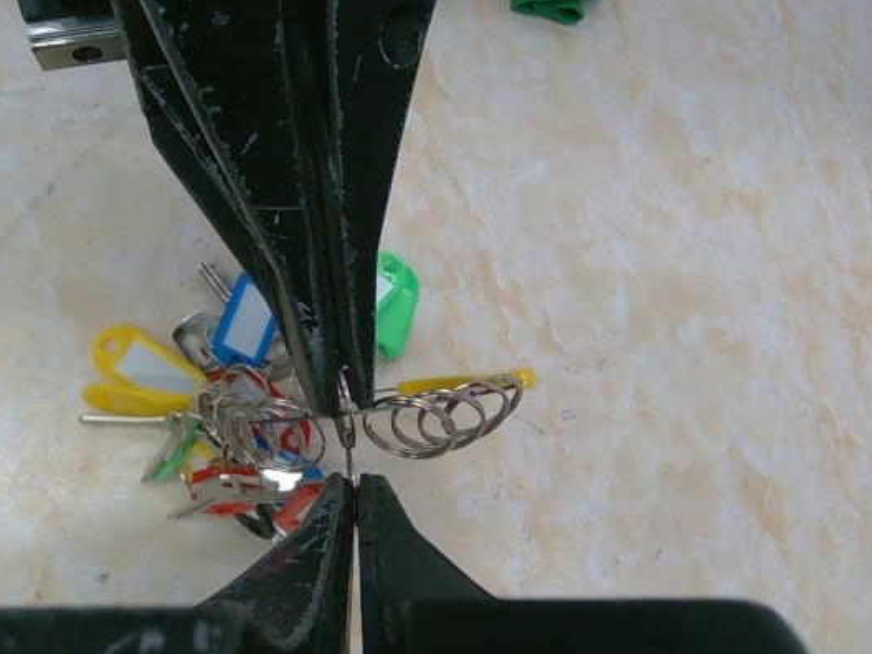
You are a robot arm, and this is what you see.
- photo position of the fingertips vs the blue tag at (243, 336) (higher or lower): lower
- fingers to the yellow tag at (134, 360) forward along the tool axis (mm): 94
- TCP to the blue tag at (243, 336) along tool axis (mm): 110
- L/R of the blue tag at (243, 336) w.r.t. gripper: left
